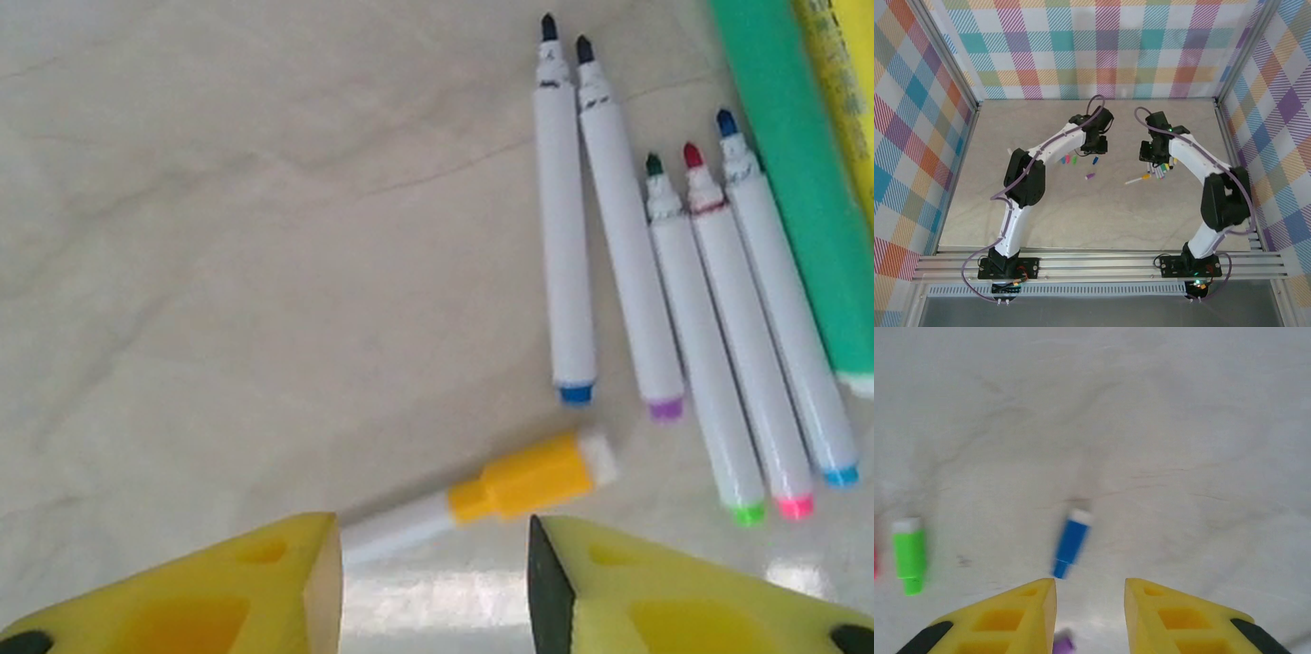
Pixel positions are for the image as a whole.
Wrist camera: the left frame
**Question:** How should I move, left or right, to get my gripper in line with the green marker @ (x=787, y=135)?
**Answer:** right

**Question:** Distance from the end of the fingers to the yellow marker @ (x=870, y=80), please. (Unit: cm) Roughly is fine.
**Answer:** around 13 centimeters

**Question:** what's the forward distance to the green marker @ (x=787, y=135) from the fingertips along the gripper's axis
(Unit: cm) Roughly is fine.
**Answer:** around 8 centimeters

